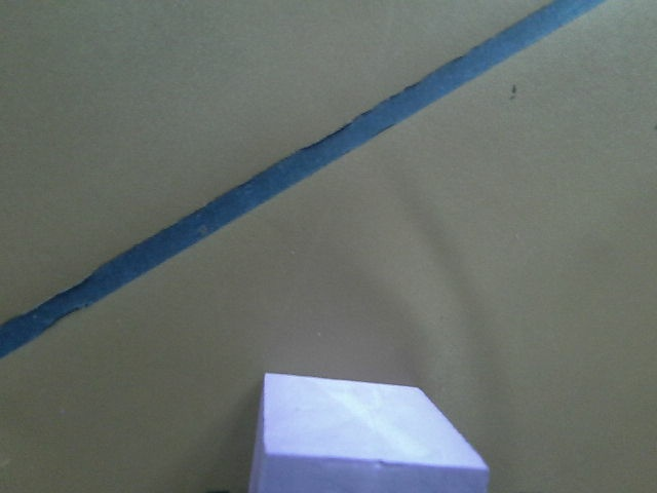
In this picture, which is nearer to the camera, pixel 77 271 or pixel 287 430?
pixel 287 430

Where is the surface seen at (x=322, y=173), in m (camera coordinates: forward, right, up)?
(0.176, -0.003, 0.027)

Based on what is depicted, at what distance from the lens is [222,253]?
0.173 m

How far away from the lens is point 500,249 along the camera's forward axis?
0.614 feet

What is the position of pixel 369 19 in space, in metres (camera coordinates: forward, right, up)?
(0.176, 0.015, 0.084)

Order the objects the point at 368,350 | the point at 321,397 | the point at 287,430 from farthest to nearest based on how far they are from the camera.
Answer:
the point at 368,350, the point at 321,397, the point at 287,430

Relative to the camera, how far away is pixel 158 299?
17.0cm

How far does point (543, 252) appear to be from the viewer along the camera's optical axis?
0.190 metres

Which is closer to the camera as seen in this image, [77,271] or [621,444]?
[77,271]

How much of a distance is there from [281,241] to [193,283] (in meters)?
0.035

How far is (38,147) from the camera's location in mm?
162

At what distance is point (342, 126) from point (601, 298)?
0.126m

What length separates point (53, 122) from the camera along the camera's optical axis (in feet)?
0.534

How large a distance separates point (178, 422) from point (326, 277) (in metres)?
0.076

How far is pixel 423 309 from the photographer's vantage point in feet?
0.604

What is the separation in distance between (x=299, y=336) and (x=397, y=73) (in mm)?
105

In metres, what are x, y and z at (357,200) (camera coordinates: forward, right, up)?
(0.179, 0.010, 0.017)

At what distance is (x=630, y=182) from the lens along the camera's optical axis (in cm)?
19.4

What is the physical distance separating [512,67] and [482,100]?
18 millimetres

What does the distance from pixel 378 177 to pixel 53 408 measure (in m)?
0.143

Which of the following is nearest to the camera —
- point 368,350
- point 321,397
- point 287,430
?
point 287,430

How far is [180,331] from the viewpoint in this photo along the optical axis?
17.2 centimetres
